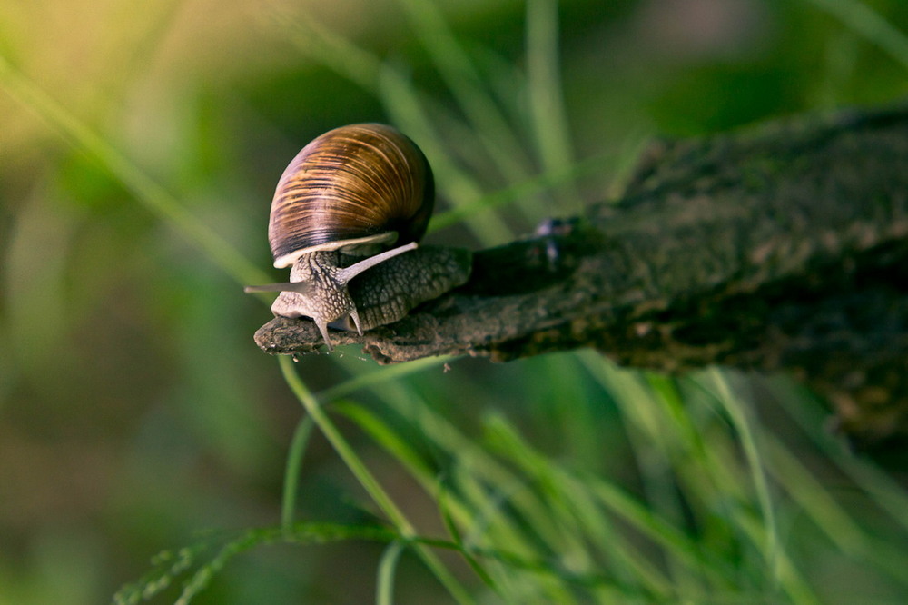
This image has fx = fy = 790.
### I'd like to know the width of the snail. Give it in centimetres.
I'd estimate 4.3 cm.

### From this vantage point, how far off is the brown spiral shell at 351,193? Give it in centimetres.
About 16.7 cm from the camera.

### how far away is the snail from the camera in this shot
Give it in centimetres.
It's roughly 17.2 cm from the lens.

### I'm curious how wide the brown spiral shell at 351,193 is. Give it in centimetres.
Best guess: 3.7 cm.

